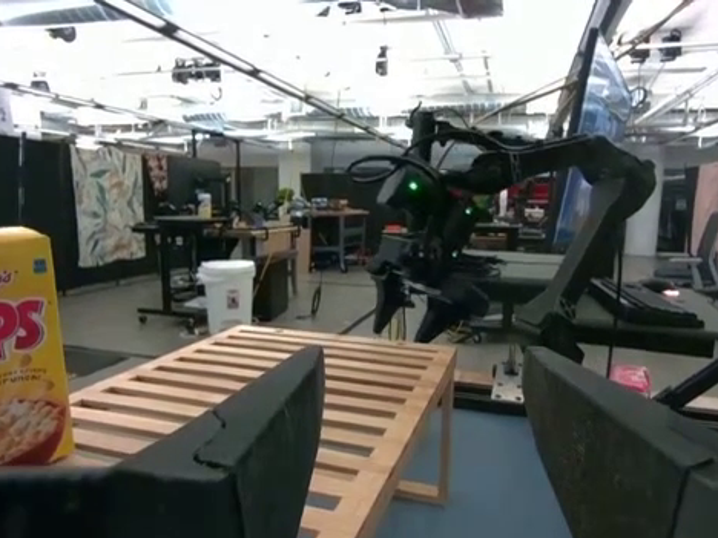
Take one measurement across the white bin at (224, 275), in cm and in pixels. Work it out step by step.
Physical span ≈ 35.4 cm
Opposite edges: (206, 297), (252, 297)
Span in the image = 252 - 206 = 46 px
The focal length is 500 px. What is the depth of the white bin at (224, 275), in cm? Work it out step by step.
Depth = focal length × physical span / span in the image = 500 × 35.4 / 46 = 384.8 cm
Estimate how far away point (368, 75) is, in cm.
509.6
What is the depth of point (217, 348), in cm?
48.2
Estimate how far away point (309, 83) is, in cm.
523.4
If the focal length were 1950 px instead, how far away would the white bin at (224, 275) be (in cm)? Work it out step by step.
Depth = focal length × physical span / span in the image = 1950 × 35.4 / 46 = 1500.7 cm
